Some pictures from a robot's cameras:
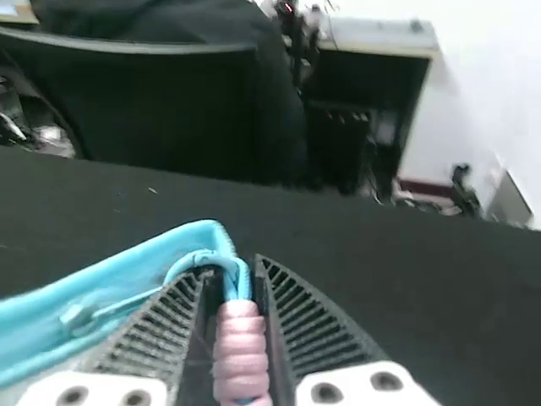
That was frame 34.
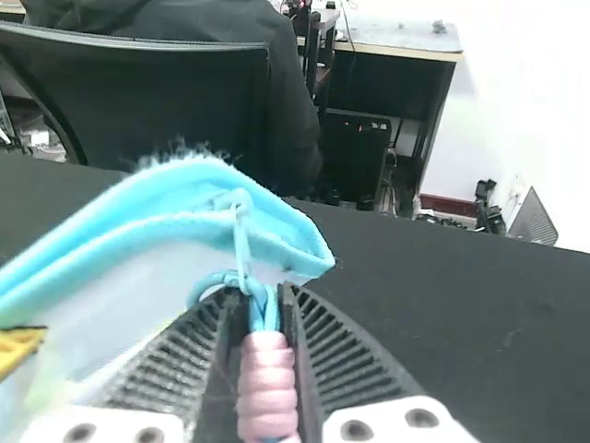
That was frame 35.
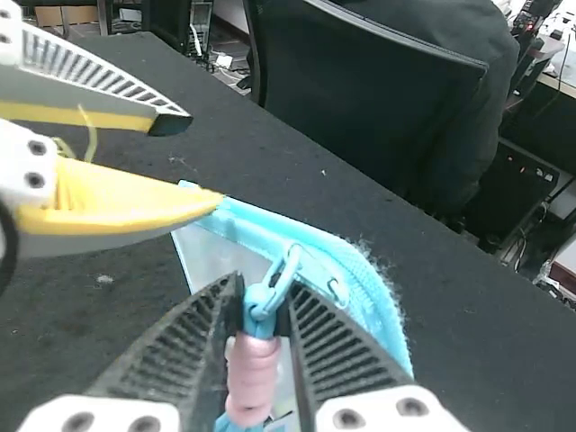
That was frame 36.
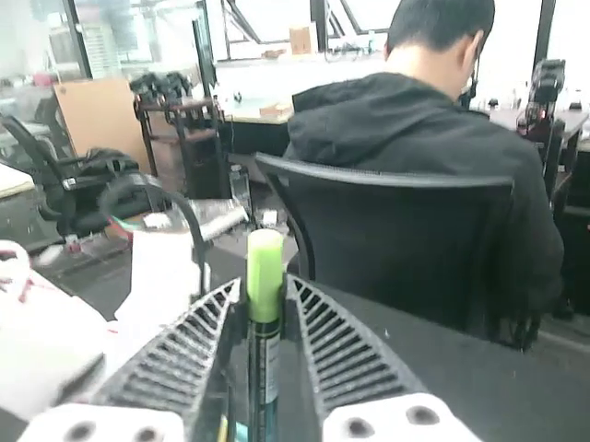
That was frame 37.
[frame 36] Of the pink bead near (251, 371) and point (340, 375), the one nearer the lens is point (340, 375).
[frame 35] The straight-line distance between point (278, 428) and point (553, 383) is 290 millimetres.
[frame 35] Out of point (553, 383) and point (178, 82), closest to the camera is point (553, 383).
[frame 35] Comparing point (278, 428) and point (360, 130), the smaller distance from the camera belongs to point (278, 428).
